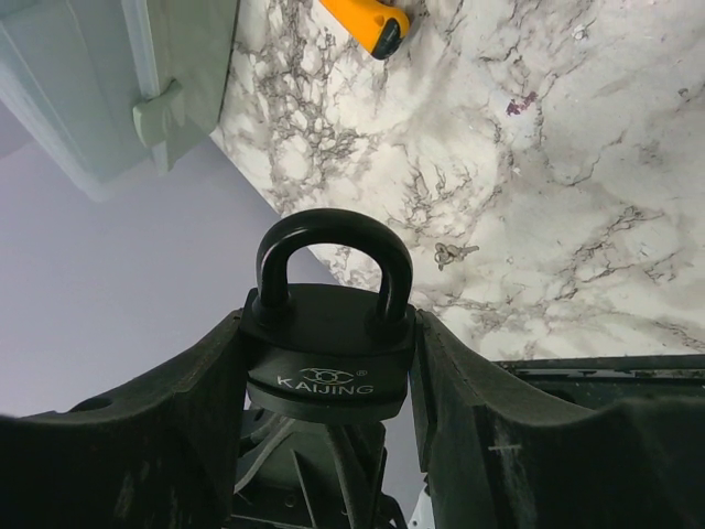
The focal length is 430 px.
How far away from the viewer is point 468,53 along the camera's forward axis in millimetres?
267

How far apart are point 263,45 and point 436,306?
35.0 centimetres

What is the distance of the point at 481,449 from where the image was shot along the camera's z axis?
7.0 cm

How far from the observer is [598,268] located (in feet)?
0.999

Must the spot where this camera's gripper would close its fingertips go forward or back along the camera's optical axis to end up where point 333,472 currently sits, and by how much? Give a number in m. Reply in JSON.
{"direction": "forward", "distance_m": 0.042}

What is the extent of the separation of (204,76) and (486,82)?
1.106 feet

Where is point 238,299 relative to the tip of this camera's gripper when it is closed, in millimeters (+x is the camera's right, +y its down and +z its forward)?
(-198, 35, 600)

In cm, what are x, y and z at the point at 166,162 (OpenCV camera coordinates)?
(-25.8, -14.3, 58.6)

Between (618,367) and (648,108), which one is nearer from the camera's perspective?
(648,108)

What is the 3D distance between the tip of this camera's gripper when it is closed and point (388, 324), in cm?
2.6

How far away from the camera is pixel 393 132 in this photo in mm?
373

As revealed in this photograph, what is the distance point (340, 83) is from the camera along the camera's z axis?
381 mm

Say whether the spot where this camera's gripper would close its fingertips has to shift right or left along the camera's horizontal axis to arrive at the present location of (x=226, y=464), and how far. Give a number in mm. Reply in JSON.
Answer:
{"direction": "left", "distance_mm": 26}

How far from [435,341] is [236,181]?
74.1 cm

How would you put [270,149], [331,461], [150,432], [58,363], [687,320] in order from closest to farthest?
[150,432] → [331,461] → [687,320] → [270,149] → [58,363]

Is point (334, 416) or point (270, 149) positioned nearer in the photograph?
point (334, 416)

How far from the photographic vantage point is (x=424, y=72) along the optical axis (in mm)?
303

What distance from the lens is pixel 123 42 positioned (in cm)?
33.6

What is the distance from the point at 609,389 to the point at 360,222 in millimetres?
390

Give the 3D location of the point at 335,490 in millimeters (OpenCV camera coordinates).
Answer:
(-10, 105, 202)

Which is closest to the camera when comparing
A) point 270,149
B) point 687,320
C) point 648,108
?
point 648,108

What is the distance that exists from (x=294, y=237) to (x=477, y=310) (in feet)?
1.304

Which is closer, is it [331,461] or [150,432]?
[150,432]

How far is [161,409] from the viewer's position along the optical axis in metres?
0.073

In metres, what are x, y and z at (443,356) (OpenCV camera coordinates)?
(0.021, 0.021, 0.104)

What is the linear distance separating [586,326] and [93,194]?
23.87 inches

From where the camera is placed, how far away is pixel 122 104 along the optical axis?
1.352 feet
